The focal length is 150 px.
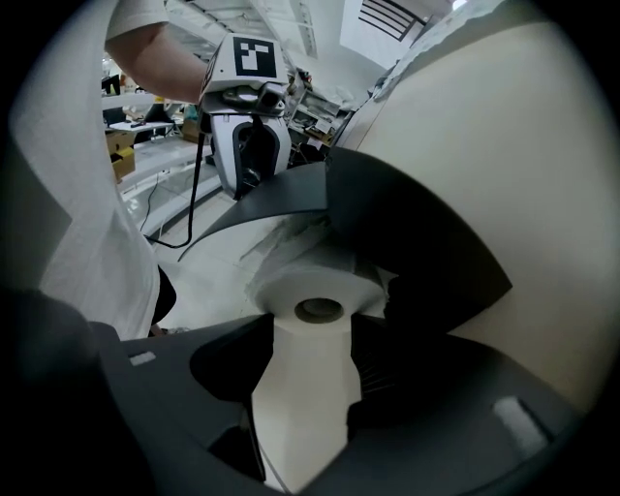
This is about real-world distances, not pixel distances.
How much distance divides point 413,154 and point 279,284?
0.797ft

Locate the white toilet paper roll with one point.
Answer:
[316, 290]

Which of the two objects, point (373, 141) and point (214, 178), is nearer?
point (373, 141)

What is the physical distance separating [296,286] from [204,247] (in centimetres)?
134.4

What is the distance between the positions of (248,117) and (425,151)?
22.5 cm

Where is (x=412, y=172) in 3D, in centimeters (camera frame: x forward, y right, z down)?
(16.2, 13.6, -9.5)

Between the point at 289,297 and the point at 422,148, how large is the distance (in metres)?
0.24

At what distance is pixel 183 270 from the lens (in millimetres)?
887

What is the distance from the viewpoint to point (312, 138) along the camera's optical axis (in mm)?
2825

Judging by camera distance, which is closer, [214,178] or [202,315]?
[202,315]

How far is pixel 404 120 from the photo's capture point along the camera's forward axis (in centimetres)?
22.1

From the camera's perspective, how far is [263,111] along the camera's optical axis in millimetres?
138

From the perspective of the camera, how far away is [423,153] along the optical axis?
0.14 m

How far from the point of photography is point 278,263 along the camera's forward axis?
0.08m

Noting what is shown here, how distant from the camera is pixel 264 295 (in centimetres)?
8.5

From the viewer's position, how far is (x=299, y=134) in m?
2.83

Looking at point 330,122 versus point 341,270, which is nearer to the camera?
point 341,270

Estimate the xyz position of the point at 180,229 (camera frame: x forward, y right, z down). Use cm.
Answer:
(102.8, -113.4, -13.1)
